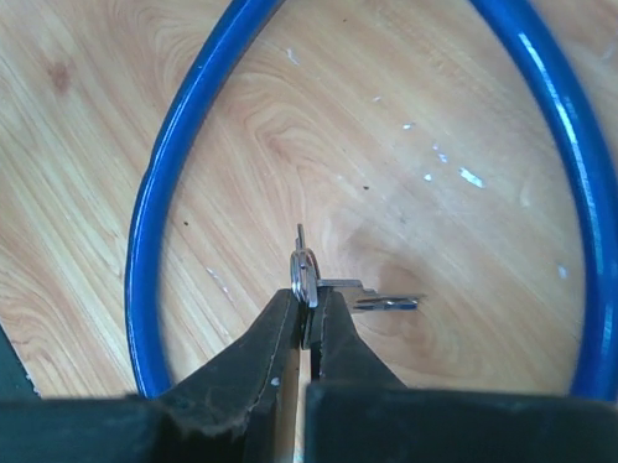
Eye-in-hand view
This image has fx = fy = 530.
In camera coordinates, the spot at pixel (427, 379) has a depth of 16.7 centimetres.
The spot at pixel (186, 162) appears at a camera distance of 21.6 centimetres.
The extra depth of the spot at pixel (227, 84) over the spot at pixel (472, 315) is 4.6 centimetres.
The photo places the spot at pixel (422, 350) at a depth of 16.8 centimetres.
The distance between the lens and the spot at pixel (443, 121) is 16.7 centimetres.
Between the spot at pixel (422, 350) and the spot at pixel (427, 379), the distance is 0.9 centimetres.
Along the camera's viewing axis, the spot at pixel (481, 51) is 16.1 centimetres out.
